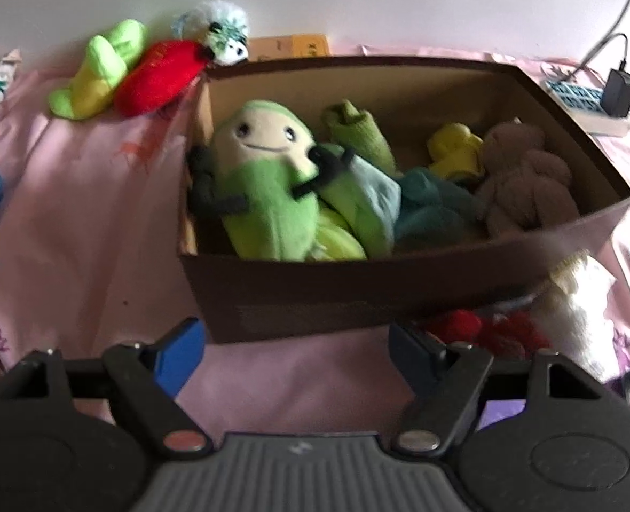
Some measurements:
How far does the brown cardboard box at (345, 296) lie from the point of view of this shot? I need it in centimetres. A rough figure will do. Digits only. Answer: 22
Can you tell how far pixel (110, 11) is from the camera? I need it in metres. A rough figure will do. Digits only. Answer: 0.48
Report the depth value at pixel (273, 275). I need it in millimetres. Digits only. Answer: 197
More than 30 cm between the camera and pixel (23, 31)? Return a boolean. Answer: true
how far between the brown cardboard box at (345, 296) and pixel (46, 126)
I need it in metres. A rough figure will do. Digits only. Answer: 0.48
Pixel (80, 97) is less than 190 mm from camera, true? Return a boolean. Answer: false
